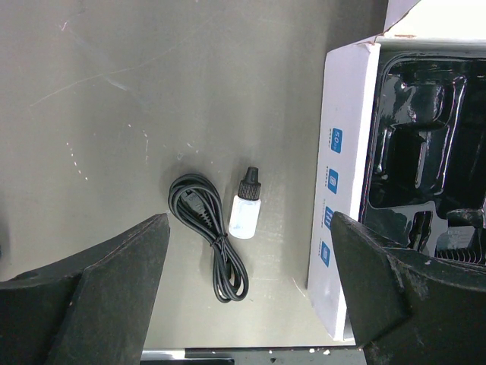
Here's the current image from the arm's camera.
(1) To reach the small bottle, what x, y, z offset in meters should be added to the fingertip position? Axes are the camera's: x right, y down, z forward.
Solution: (-0.002, 0.002, 0.072)
